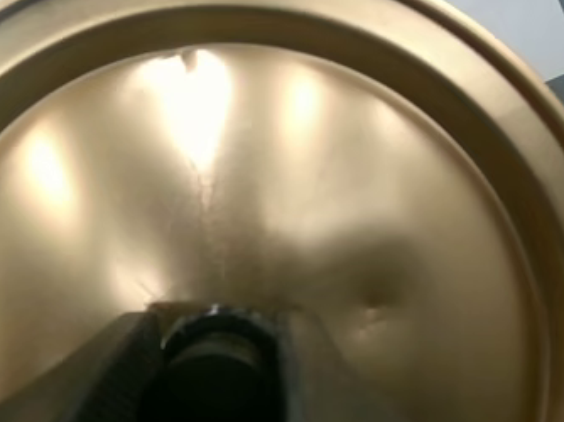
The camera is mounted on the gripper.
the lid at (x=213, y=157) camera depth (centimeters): 14.7
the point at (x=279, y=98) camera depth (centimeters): 14.8
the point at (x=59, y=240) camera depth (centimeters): 14.7
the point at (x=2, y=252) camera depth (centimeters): 14.8
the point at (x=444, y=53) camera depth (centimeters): 14.3
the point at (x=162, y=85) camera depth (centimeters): 14.9
